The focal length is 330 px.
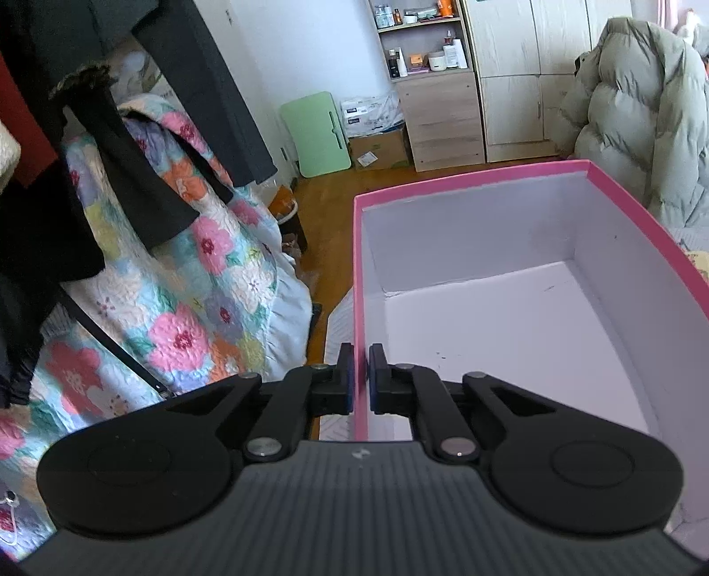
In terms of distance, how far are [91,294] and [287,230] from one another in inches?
44.29

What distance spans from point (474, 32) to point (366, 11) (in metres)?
0.687

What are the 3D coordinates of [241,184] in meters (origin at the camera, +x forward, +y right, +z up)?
(0.832, -0.314, 0.238)

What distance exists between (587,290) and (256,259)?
915 mm

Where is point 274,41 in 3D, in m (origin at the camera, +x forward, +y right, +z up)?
(1.735, -0.550, 1.524)

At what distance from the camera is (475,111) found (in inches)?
65.19

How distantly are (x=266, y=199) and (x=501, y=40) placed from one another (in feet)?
4.912

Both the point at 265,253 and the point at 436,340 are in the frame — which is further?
the point at 265,253

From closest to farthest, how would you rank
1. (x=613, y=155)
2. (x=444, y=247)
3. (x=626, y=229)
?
(x=626, y=229) → (x=444, y=247) → (x=613, y=155)

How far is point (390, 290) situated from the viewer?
1.058ft

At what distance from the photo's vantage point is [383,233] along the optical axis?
280 mm

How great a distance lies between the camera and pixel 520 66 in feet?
4.565

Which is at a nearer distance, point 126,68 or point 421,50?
point 126,68

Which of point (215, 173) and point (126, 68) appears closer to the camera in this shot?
point (126, 68)

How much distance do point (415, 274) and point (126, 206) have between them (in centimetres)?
66.9

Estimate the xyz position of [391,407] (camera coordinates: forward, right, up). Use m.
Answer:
(0.093, 0.010, -0.041)

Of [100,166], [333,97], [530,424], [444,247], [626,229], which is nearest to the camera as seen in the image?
[530,424]

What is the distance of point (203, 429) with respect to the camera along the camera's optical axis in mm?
61

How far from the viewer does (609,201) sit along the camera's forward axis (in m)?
0.193

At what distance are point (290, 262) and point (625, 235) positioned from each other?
110.4 centimetres

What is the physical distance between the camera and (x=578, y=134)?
0.978 m

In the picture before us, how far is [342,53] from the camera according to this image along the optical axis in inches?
69.79

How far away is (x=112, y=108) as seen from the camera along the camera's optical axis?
548mm
